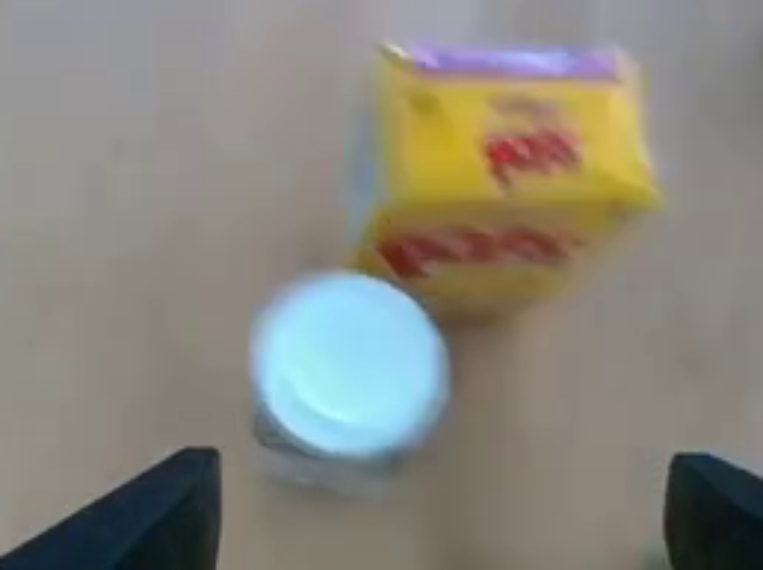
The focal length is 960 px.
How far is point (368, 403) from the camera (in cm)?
22.8
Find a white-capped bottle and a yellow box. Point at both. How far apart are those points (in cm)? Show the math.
White-capped bottle: at (347, 370), depth ≈ 22.9 cm
Yellow box: at (513, 175), depth ≈ 22.9 cm
Offset across the image ≈ 6.1 cm
Depth offset = 22.9 - 22.9 = 0.0 cm
Total distance = √(offset across the image² + depth offset²) = √(6.1² + 0.0²) = 6.1 cm
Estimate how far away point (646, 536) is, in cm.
33.5
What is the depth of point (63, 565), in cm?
7.4
